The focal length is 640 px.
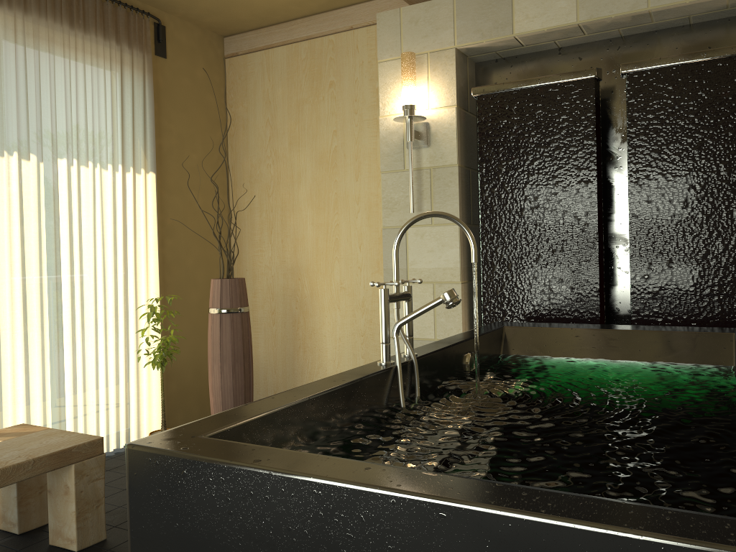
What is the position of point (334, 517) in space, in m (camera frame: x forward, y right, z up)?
(0.93, -0.05, -0.37)

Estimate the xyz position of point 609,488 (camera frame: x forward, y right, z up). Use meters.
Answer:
(1.16, 0.44, -0.40)

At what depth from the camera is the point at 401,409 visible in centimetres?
181

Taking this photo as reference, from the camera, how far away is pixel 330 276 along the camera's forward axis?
13.6 ft

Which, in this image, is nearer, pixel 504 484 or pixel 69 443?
pixel 504 484

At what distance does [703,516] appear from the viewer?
0.77 m

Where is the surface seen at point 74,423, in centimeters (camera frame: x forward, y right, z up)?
(339, -156, -84)

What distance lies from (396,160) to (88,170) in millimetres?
1684

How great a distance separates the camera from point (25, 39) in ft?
10.4

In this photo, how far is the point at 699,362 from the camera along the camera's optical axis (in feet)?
7.83

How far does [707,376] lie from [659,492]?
118 centimetres

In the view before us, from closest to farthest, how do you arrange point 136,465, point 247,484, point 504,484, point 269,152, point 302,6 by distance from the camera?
point 504,484 < point 247,484 < point 136,465 < point 302,6 < point 269,152

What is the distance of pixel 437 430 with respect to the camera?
1579mm

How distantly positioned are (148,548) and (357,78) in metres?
3.35

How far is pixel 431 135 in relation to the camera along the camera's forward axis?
3.42 metres

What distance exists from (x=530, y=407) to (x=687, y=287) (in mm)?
1482

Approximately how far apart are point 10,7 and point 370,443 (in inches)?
115

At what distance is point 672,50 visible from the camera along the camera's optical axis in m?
3.11

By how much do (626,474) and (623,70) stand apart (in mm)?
2262

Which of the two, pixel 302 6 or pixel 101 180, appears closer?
pixel 101 180

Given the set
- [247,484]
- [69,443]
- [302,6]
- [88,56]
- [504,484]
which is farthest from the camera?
[302,6]

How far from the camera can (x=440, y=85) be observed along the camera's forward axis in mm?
3382

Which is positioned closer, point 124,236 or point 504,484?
point 504,484
